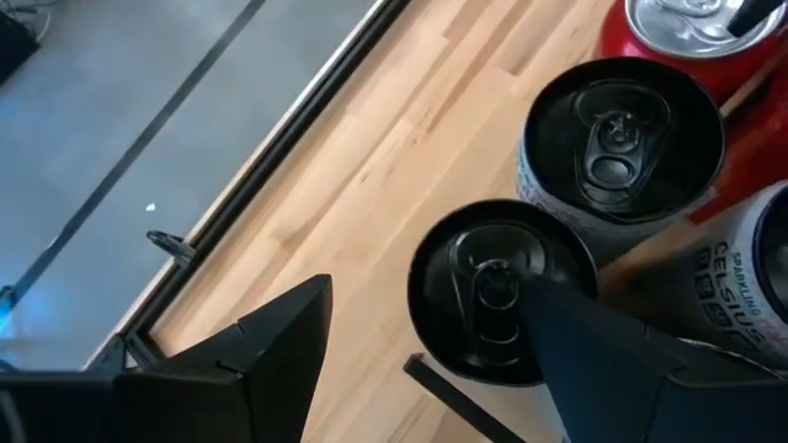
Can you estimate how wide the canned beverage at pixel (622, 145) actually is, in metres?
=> 0.054m
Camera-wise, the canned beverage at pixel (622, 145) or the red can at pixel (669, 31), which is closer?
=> the canned beverage
